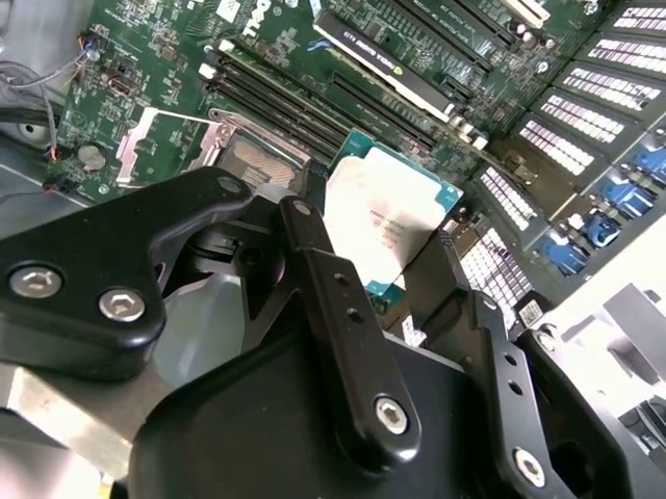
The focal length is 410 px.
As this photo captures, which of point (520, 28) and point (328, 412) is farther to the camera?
point (520, 28)

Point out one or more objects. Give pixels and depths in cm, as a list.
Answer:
- chip (390, 212): 14.5 cm

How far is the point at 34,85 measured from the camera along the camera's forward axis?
305mm

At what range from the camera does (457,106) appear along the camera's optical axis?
0.964ft

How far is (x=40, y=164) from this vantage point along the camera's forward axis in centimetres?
33.3

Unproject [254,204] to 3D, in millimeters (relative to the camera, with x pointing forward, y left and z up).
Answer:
(116, 22, 12)

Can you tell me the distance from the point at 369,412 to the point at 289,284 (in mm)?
38

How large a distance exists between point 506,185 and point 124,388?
0.265m

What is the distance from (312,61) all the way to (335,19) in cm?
7.5

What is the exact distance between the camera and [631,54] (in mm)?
231

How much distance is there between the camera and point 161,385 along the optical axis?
68mm

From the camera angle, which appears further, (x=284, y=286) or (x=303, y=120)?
(x=303, y=120)

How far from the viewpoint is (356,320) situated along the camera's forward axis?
3.27 inches

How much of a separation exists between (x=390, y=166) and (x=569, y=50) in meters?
0.224

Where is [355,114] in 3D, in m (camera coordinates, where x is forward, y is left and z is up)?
(0.298, -0.017, 0.096)

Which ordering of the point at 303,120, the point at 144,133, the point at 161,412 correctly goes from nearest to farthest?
the point at 161,412
the point at 144,133
the point at 303,120

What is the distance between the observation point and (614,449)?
0.278 ft

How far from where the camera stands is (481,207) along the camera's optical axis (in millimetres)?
317
